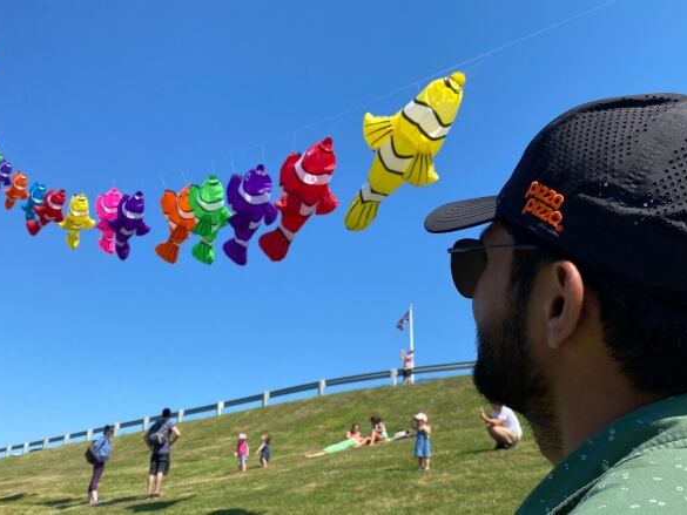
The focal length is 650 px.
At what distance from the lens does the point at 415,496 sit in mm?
9257

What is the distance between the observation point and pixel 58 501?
15.0 metres

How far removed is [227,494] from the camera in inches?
474

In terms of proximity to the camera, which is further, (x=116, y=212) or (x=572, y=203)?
(x=116, y=212)

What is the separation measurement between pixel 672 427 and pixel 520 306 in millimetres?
373

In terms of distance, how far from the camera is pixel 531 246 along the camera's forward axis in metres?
1.25

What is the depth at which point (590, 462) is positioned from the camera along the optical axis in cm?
100

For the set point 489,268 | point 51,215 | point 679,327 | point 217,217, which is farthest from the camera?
point 51,215

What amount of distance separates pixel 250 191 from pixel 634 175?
9705 mm

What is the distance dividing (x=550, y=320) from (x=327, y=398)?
27218 mm

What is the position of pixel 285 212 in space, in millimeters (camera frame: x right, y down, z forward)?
(-897, -698, 10277)

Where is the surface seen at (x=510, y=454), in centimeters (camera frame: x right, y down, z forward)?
(300, 355, 1169)

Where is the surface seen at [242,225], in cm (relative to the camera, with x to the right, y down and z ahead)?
(-167, -52, 1090)

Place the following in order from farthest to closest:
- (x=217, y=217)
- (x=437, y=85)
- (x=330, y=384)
1. (x=330, y=384)
2. (x=217, y=217)
3. (x=437, y=85)

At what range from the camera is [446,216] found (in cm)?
163

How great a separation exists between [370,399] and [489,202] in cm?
2469

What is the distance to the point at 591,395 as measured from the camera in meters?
1.15

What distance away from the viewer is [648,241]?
106cm

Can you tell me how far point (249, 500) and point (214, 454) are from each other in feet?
37.9

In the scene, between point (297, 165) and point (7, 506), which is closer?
point (297, 165)

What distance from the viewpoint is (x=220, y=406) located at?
32.1 metres

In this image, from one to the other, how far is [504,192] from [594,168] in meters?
0.25

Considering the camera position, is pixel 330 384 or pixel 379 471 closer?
pixel 379 471
